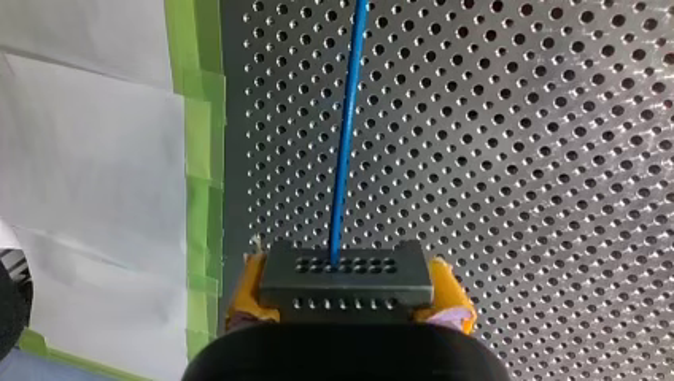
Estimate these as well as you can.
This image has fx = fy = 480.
What depth would a depth sensor at the camera report for the point at (371, 146)? No need to be exact. 419mm
The point at (116, 40) is how far from the point at (630, 150)? No need to be exact. 436mm
Which is farther out, the point at (223, 251) or the point at (561, 277)? The point at (223, 251)
Let me know the depth of the point at (630, 150). No need to be exact. 362mm
Depth of the point at (116, 40) from the viewer? No need to be exact. 429mm
Give the depth of the point at (553, 170) relative to the camera. No need to be exact. 385mm
